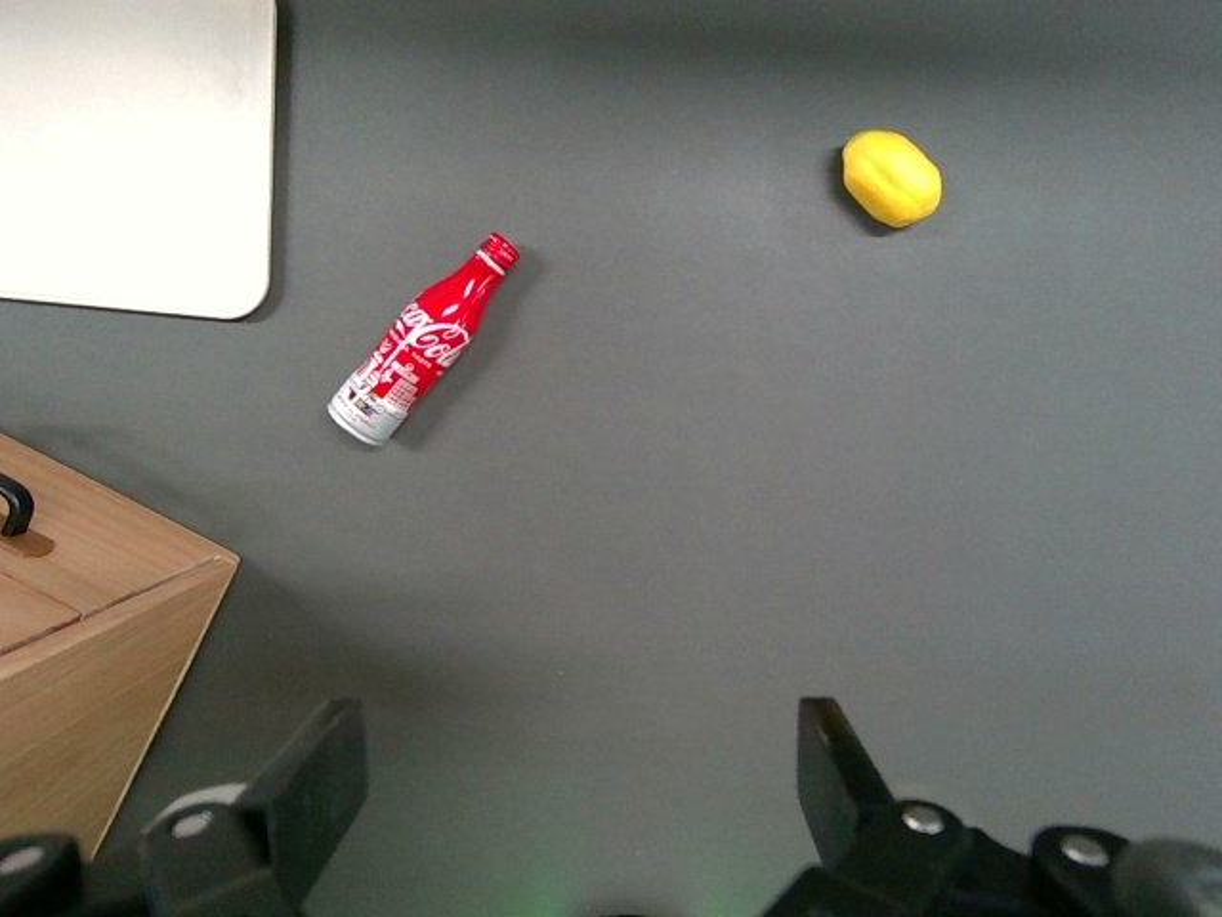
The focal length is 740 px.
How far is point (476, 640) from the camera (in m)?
0.63
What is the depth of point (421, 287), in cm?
59.1
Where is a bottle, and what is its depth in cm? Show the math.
Pixel: (430, 333)
Endpoints: (348, 433), (507, 242)
Apparent size = √((507 − 348)² + (433 − 242)²) = 249 px
Real size ≈ 18.7 cm
Distance from the camera = focal length × real size ÷ apparent size = 740 × 18.7 ÷ 249 = 55.6 cm
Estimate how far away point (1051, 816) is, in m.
0.66
